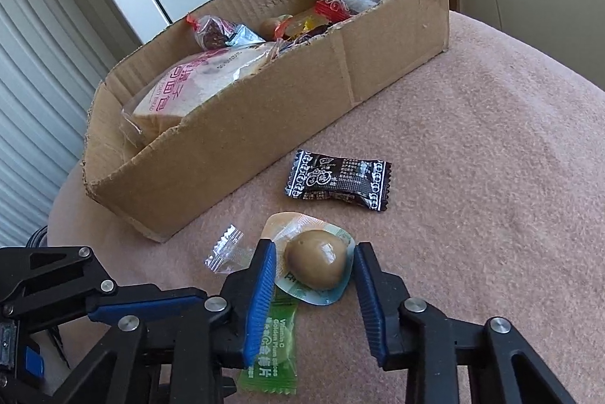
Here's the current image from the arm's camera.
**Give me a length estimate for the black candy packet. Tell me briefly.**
Probably 5.1 cm.

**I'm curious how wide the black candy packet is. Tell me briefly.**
Probably around 2.2 cm.

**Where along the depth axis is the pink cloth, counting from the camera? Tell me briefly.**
I'd say 10.9 cm.

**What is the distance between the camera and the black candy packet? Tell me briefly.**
The black candy packet sits about 14.6 cm away.

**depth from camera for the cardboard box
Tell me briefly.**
Roughly 13.1 cm from the viewpoint.

